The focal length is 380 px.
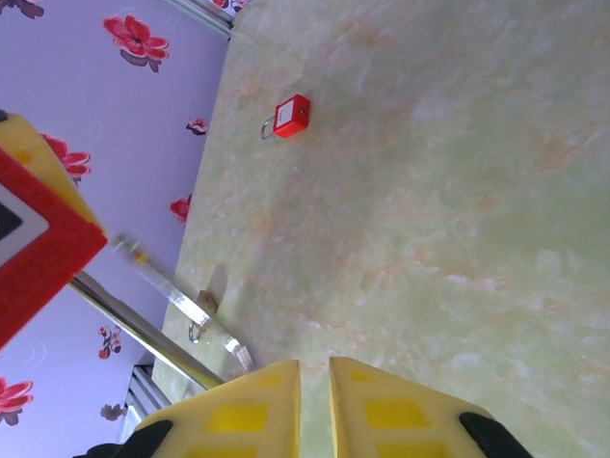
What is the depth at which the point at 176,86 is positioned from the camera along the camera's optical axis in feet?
2.505

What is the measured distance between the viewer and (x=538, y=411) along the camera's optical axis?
0.210 metres

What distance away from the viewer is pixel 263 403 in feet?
0.232

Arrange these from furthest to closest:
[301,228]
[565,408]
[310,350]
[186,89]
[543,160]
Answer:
[186,89]
[301,228]
[310,350]
[543,160]
[565,408]

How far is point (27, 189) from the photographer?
61mm

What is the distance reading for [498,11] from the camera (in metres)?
0.286

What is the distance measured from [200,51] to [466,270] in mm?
744

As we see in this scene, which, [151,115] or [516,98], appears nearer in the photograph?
[516,98]

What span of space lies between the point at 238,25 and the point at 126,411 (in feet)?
2.536

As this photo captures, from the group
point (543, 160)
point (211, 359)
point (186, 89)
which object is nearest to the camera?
point (543, 160)

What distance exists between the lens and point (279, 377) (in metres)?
0.080

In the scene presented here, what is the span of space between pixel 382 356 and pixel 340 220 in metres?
0.135

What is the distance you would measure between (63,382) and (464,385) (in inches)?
27.49

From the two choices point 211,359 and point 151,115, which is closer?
point 211,359

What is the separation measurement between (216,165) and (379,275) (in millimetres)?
409

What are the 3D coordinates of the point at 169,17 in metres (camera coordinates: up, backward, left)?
(0.422, -0.746, 0.272)

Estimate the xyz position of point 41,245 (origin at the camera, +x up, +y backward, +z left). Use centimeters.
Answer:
(-0.3, -6.0, 4.3)

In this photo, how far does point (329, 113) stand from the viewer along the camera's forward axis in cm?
42.5

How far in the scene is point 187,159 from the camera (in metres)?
0.784

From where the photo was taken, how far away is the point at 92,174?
67.7 centimetres

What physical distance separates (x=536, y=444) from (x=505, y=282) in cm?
9.2

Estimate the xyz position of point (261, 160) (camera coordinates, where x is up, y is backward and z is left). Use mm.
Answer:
(95, -521, 60)

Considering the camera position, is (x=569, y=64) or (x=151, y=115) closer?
(x=569, y=64)
